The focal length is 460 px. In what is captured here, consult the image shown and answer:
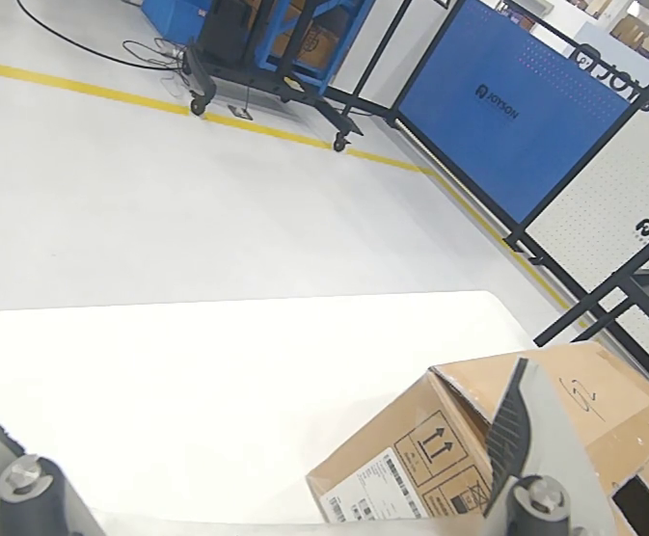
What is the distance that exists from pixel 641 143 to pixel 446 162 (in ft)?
4.189

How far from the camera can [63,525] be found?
0.217 ft

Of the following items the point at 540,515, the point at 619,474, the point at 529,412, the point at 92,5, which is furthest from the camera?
the point at 92,5

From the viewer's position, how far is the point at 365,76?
355.4 cm

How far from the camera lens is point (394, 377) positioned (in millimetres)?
547

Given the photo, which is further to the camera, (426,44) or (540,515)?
(426,44)

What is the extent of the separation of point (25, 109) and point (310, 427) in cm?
186.8

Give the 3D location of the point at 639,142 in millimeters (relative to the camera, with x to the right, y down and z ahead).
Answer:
(1828, -725, 2870)

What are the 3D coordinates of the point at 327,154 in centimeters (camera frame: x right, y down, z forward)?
(1.3, -65.6, 285.9)

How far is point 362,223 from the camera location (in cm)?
242.5

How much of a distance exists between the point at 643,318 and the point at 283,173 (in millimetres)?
2360

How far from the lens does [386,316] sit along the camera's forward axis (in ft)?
2.088

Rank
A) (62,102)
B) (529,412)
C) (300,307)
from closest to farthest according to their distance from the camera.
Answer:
(529,412), (300,307), (62,102)

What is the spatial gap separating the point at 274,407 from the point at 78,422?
6.75 inches

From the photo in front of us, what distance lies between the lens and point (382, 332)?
1.981 ft

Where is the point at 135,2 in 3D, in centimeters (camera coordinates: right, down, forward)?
(-123.3, -172.8, 317.1)

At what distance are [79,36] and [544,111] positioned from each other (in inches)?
110.37

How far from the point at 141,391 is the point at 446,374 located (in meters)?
0.242

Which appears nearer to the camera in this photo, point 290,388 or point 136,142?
point 290,388

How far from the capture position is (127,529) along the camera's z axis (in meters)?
0.274

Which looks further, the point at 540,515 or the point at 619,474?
the point at 619,474

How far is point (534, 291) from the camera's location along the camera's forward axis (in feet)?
9.542

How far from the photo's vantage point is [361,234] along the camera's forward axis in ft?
7.612
